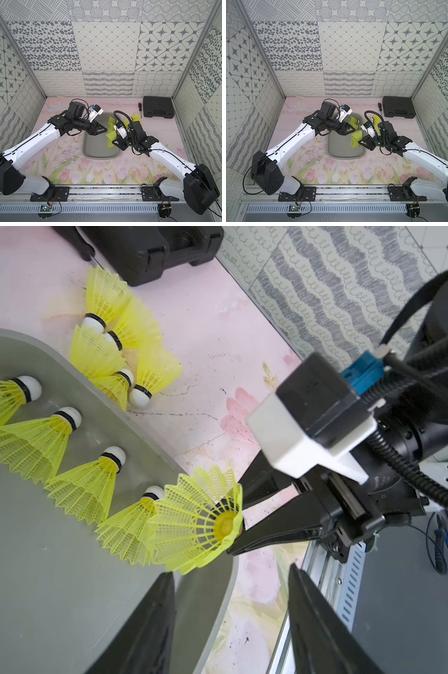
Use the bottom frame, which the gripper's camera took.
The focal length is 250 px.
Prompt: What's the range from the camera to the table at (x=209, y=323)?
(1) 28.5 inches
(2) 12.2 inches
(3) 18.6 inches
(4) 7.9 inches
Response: 3

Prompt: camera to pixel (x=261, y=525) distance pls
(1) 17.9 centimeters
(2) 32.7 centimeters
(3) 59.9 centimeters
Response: 1

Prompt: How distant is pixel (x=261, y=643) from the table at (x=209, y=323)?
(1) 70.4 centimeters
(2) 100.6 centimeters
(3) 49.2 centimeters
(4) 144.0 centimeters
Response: 3

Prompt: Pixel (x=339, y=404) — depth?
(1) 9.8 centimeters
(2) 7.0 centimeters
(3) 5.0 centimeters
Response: 1

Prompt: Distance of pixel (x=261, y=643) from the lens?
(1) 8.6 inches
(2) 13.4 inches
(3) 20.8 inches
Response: 2

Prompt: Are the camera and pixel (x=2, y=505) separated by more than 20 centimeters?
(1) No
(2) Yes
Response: 2

